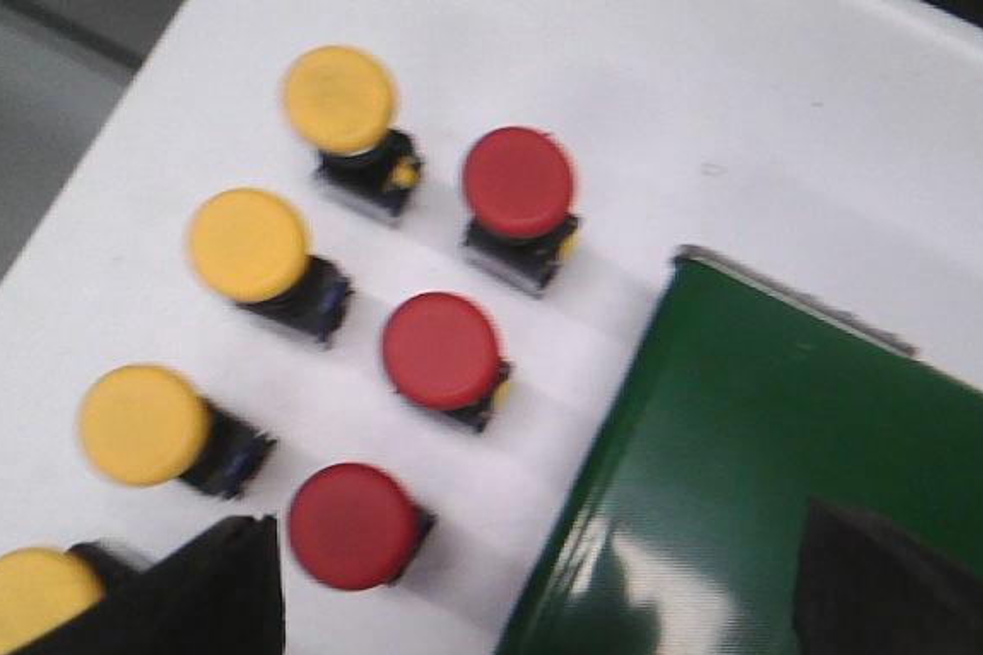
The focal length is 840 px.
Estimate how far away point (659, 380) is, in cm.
26.8
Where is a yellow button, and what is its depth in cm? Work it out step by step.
Pixel: (337, 93)
Opposite edges: (284, 100), (394, 100)
Apparent size = 394 - 284 = 110 px
Physical size: about 3.6 cm
Depth = focal length * physical size / apparent size = 840 * 3.6 / 110 = 27.5 cm
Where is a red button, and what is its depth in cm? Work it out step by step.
Pixel: (515, 178)
Opposite edges: (464, 182), (573, 182)
Apparent size = 573 - 464 = 109 px
Physical size: about 3.6 cm
Depth = focal length * physical size / apparent size = 840 * 3.6 / 109 = 27.7 cm
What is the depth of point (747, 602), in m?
0.255
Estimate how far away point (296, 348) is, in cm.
33.7
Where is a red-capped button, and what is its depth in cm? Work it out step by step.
Pixel: (440, 346)
Opposite edges: (441, 293), (441, 409)
Apparent size = 409 - 293 = 116 px
Physical size: about 3.7 cm
Depth = focal length * physical size / apparent size = 840 * 3.7 / 116 = 26.8 cm
